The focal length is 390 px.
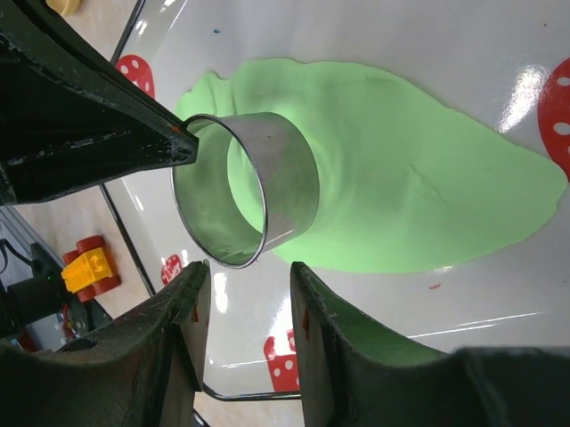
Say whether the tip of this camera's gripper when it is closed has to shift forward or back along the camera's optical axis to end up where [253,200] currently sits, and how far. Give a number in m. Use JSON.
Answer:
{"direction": "forward", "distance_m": 0.061}

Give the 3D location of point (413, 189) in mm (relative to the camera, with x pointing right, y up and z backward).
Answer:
(55, 10, -168)

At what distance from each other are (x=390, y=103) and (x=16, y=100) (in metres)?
0.144

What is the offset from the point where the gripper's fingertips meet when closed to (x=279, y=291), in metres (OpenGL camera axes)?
(0.010, -0.028, -0.096)

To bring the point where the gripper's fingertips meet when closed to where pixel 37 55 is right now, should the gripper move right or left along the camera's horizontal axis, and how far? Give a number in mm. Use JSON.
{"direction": "left", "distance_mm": 63}

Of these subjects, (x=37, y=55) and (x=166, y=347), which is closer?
(x=166, y=347)

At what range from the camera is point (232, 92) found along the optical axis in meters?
0.222

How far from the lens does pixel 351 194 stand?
189mm

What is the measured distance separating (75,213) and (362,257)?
1.286 feet

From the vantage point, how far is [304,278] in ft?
0.398

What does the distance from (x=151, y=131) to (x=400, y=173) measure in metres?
0.109

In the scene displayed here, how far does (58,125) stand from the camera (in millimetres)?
144

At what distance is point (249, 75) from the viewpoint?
210 mm

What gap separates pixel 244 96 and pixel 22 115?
114 millimetres

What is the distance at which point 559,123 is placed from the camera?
0.431ft

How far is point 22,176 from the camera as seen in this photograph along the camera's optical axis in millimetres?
144

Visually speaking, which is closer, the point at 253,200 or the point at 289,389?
the point at 253,200

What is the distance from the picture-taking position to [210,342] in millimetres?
316

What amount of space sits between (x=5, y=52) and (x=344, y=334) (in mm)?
124

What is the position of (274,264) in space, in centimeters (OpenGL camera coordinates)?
(-0.7, -3.2, -24.0)

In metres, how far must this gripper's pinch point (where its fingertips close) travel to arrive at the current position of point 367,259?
0.071

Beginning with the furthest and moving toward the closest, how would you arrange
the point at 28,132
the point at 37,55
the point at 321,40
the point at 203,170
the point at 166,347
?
the point at 203,170, the point at 321,40, the point at 28,132, the point at 37,55, the point at 166,347

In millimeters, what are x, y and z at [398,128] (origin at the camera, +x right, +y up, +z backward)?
(47, 36, -165)

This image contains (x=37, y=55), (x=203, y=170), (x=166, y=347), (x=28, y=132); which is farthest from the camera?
(x=203, y=170)

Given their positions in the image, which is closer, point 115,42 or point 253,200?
point 253,200

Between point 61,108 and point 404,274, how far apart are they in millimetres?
161

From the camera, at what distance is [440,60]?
0.149m
